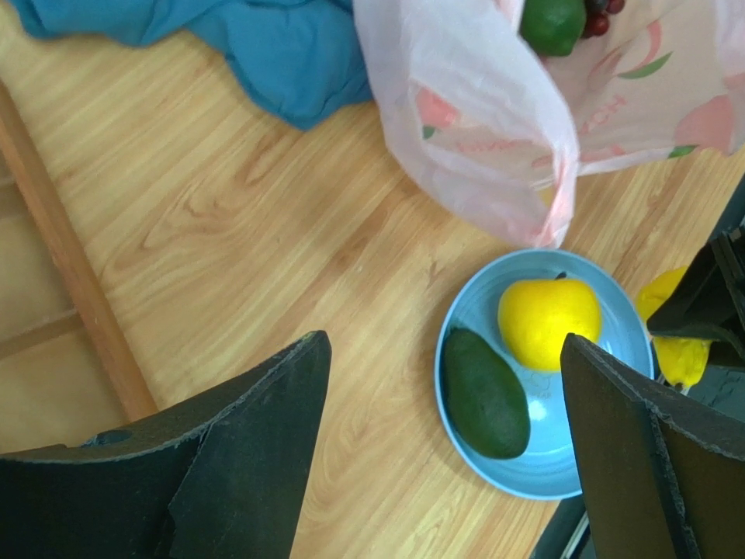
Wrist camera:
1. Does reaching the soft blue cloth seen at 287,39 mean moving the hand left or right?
Left
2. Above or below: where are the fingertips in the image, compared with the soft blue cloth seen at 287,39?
Below
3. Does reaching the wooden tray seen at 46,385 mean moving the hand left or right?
Left
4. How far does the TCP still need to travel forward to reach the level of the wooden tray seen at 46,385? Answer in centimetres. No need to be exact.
7 centimetres
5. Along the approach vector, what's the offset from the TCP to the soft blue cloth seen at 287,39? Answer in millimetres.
291 millimetres
